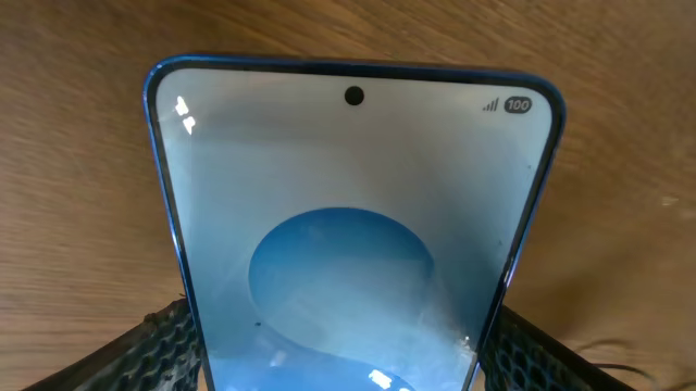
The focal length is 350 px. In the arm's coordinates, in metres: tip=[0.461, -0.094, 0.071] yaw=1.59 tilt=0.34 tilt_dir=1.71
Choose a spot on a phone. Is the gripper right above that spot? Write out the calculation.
Phone: pixel (353, 172)
Spot straight below the gripper: (345, 321)
Error right in the image: about 0.001 m
Error up in the image: about 0.044 m
Image right, in the arm's axes = (cos(yaw), sin(yaw)) = (cos(1.59), sin(1.59)) = (-0.019, 1.000)
Image up, in the arm's axes = (-sin(yaw), cos(yaw)) = (-1.000, -0.019)
Move = error right * image right + error up * image up = 0.001 * (-0.019, 1.000) + 0.044 * (-1.000, -0.019) = (-0.044, 0.000) m
Target = tip + move = (0.461, -0.094) + (-0.044, 0.000) = (0.417, -0.094) m
Distance to move = sqrt((-0.044)^2 + 0.000^2) = 0.044 m
Lined up (within 0.02 m)? 0.044 >= 0.02, so no
